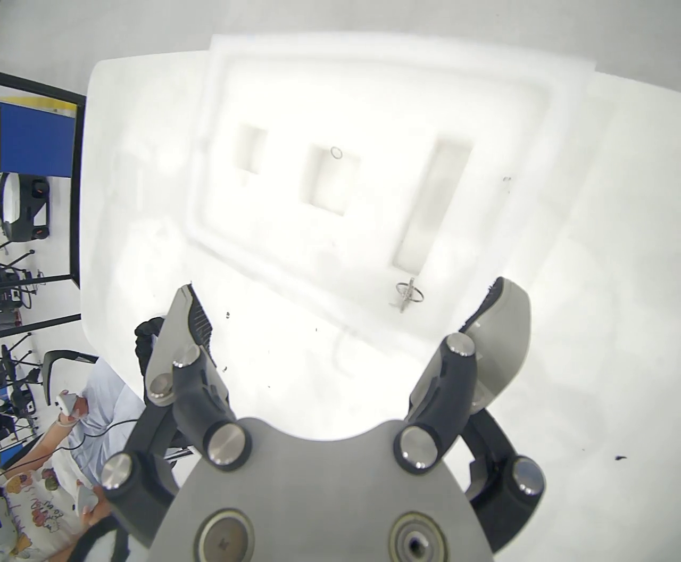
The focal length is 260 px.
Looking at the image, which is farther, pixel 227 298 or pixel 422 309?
pixel 227 298

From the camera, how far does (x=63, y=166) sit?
4.430 ft

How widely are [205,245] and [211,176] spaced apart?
10.3 cm

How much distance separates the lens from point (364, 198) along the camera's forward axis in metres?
0.199

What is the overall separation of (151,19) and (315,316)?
1.966m

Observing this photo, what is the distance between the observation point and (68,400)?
694mm

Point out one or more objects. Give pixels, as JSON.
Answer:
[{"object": "wire ring", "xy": [406, 293]}]

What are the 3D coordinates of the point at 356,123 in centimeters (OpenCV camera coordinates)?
(1.9, -11.1, 19.3)

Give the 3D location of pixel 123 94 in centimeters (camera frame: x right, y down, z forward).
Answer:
(-33.3, -27.6, 38.1)

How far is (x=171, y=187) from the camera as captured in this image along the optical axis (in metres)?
0.353

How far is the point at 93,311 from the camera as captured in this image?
527 mm

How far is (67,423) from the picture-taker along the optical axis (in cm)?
69.8

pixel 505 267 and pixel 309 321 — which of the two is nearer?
pixel 505 267

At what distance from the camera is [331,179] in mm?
210

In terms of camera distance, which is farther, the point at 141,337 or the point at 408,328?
the point at 141,337

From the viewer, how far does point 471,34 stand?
14.8 cm

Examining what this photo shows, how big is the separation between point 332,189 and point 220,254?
0.623 ft

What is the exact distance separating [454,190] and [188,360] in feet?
0.576
